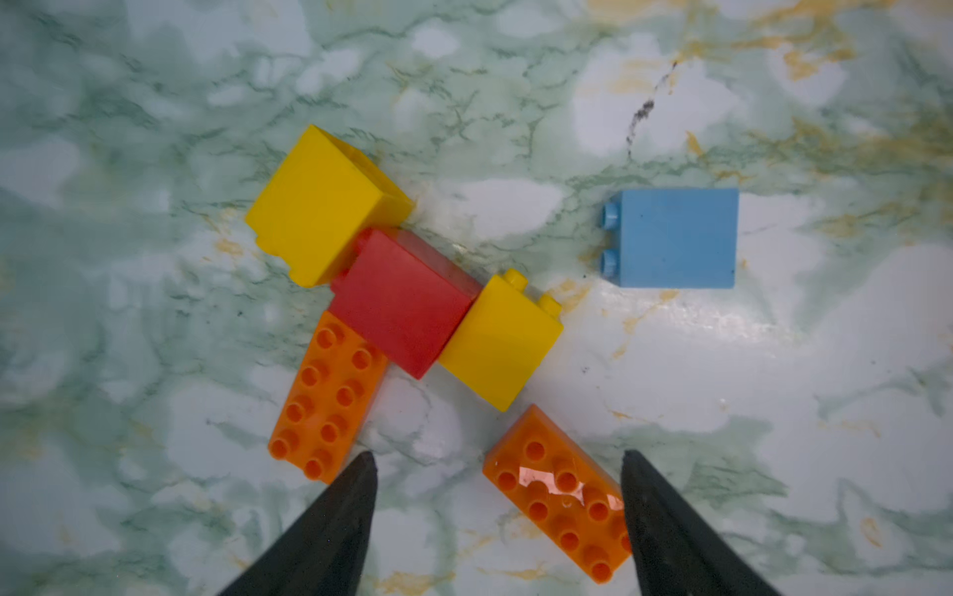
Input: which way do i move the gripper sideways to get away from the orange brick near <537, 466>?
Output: left
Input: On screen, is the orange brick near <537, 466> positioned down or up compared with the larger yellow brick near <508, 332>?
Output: down
